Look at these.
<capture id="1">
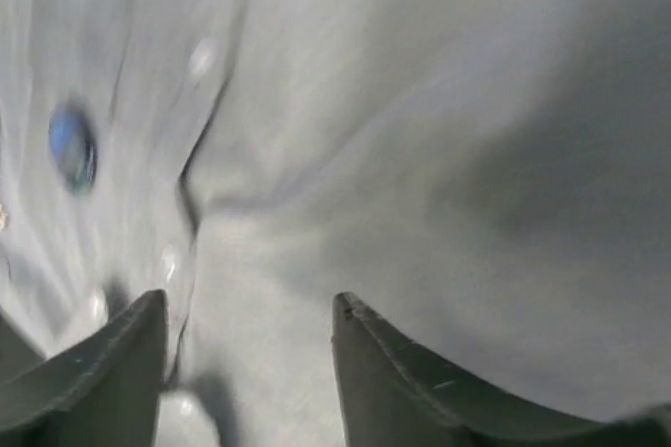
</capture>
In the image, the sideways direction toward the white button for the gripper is left.
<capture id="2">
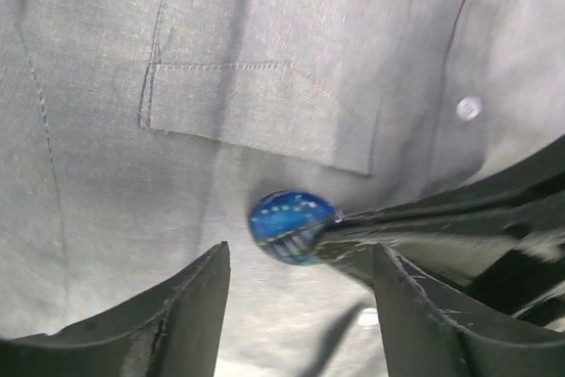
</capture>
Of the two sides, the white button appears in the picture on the right.
